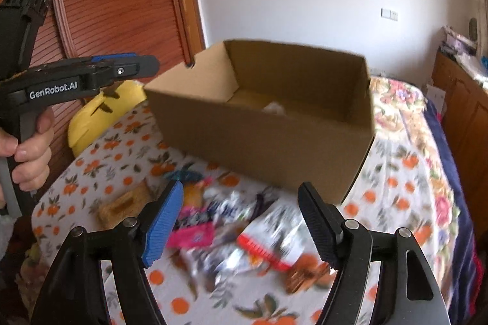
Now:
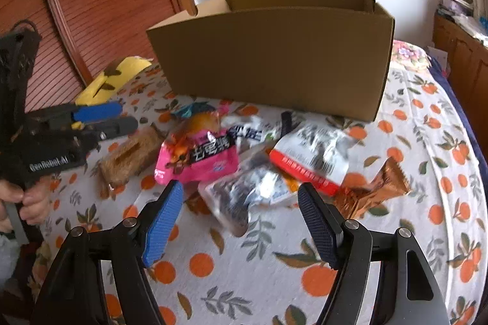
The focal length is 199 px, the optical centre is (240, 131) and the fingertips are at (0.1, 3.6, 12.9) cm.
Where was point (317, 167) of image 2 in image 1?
[275, 251]
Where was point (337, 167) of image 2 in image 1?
[293, 250]
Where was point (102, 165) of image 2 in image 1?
[100, 211]
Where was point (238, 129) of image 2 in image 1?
[217, 205]
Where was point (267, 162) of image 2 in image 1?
[236, 242]
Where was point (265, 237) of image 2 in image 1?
[228, 294]
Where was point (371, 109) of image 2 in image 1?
[339, 197]
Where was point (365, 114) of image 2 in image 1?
[333, 199]
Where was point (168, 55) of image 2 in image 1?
[163, 115]
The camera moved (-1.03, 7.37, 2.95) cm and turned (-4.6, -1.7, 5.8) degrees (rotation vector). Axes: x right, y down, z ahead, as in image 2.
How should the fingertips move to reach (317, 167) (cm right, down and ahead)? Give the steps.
In image 1: (275, 251)
Lens distortion: too large to triangulate
Depth by eye ≈ 15.4 cm
Right of the camera ≈ 6.4 cm
Down from the camera ≈ 3.0 cm
Offset = (right, down, depth) - fingertips = (6.4, 3.0, 15.4) - (0.1, 3.6, 12.9) = (6.3, -0.6, 2.5) cm
If I closed now, would that point be between the fingertips? no
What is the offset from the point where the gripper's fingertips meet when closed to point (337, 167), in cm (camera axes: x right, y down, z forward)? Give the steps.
In image 1: (293, 250)
Lens distortion: too large to triangulate
Depth by eye ≈ 15.0 cm
Right of the camera ≈ 8.1 cm
Down from the camera ≈ 3.1 cm
Offset = (right, down, depth) - fingertips = (8.1, 3.1, 15.0) - (0.1, 3.6, 12.9) = (8.0, -0.5, 2.1) cm
If I closed now, would that point be between the fingertips? no
